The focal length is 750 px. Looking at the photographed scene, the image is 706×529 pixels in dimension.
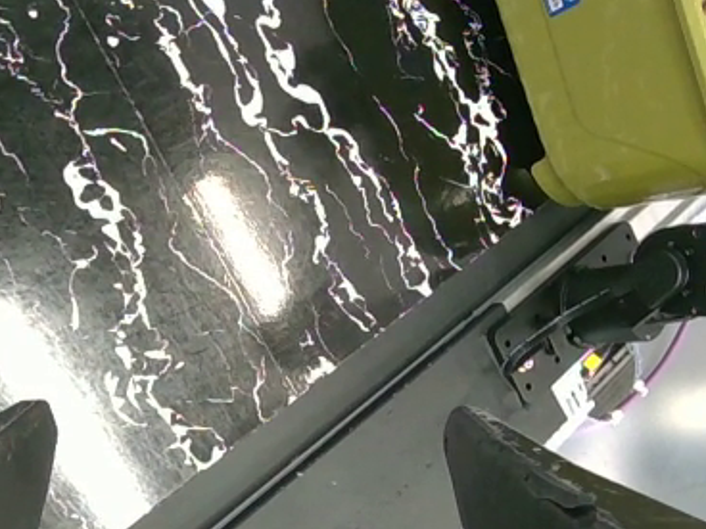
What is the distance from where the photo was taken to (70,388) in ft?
1.355

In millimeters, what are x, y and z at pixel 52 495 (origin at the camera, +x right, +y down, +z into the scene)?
(-170, 131, 399)

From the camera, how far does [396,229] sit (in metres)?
0.566

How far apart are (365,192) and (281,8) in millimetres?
141

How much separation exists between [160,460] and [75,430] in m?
0.056

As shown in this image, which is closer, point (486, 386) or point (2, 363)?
point (2, 363)

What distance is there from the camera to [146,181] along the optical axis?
457 millimetres

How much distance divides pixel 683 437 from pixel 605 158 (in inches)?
11.98

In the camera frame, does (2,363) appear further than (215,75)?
No

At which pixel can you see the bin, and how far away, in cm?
(603, 66), 56.6 cm

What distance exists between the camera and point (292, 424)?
1.625ft

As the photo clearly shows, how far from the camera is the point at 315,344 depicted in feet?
1.682

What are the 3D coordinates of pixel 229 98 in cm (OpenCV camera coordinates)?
(-8.3, -11.0, 49.9)

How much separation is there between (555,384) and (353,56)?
1.021ft

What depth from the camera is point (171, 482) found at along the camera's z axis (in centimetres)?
44.1

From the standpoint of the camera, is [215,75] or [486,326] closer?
[215,75]

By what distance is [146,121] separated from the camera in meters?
0.463

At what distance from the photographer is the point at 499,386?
0.602 m
